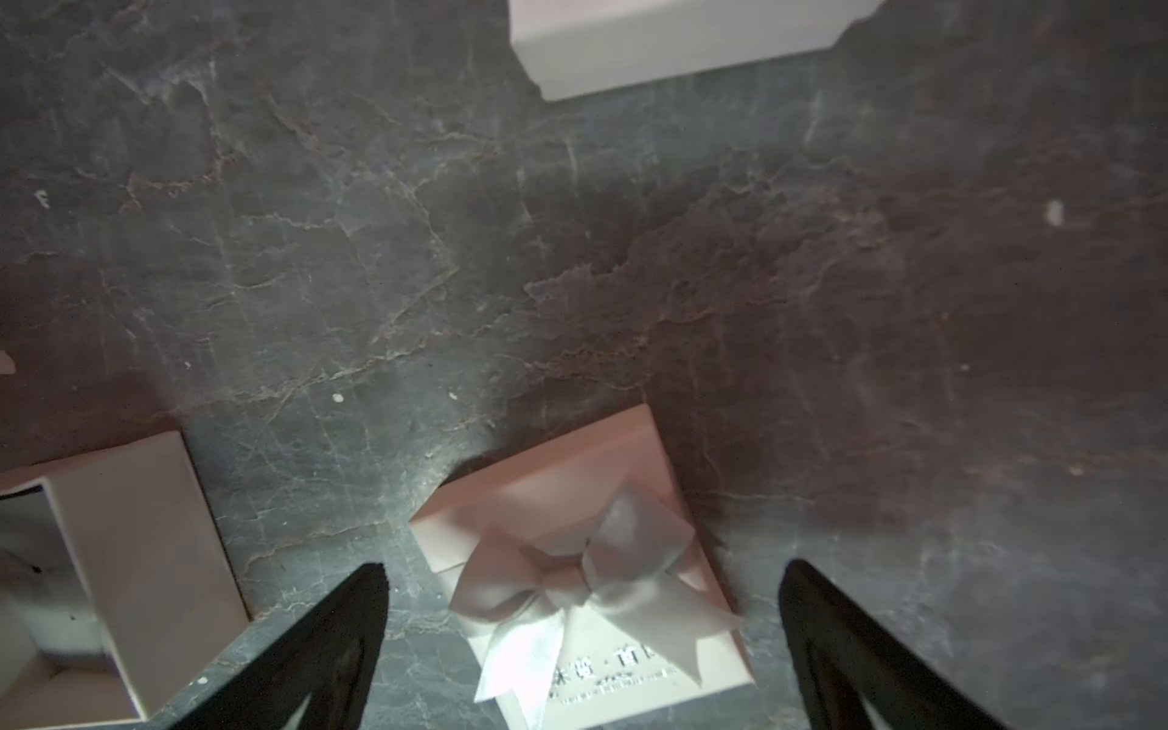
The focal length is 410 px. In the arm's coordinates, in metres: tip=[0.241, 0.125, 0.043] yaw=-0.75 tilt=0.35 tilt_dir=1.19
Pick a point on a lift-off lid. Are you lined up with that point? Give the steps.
Lift-off lid: at (556, 480)
Spot straight below the gripper: (584, 560)
Gap right in the picture ≈ -0.008 m
Gap up in the picture ≈ 0.019 m
Picture right, in the arm's axes = (cos(yaw), sin(yaw)) = (cos(-0.75), sin(-0.75)) = (0.732, -0.682)
Picture up, in the arm's axes = (-sin(yaw), cos(yaw)) = (0.682, 0.732)
Move = gap right × picture right + gap up × picture up = -0.008 × (0.732, -0.682) + 0.019 × (0.682, 0.732) = (0.007, 0.019) m
Target = tip + move = (0.241, 0.125) + (0.007, 0.019) = (0.248, 0.144) m
Length of the move = √(0.007² + 0.019²) = 0.02025 m
Lined up (within 0.02 m)? 0.02025 ≥ 0.02, so no
